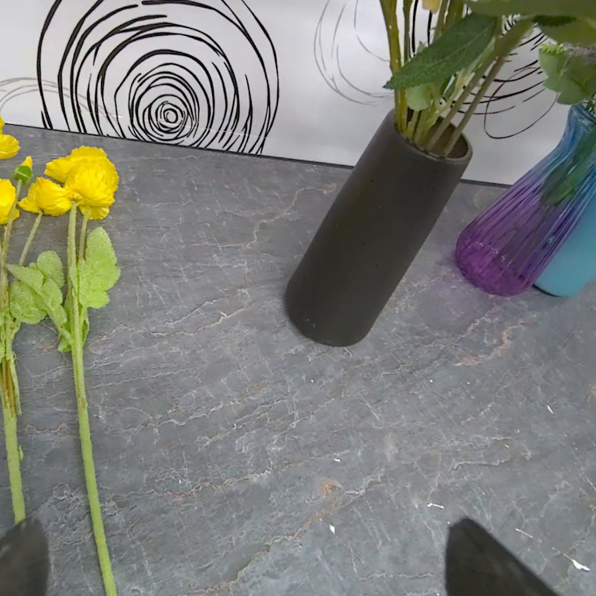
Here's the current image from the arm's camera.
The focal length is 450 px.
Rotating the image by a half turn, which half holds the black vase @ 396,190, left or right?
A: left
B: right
A
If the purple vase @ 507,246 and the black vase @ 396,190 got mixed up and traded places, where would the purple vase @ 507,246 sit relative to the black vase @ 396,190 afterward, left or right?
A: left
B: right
A
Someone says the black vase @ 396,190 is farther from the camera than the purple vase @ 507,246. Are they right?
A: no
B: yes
A
